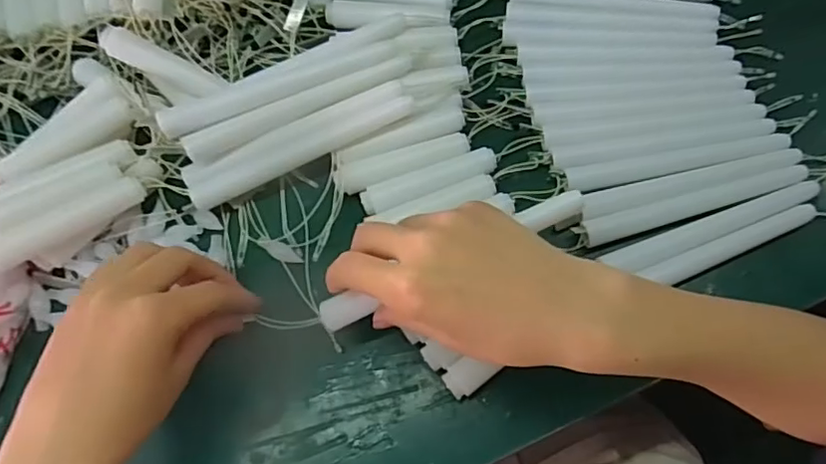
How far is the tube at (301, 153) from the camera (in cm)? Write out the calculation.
Edges: (191, 201), (413, 98)
Real size ≈ 15.5 cm
Size in pixels = sqrt((413 - 191)^2 + (201 - 98)^2) = 245 px
Focal length ≈ 580 px
Distance = focal length * real size / size in pixels = 580 * 15.5 / 245 = 36.7 cm
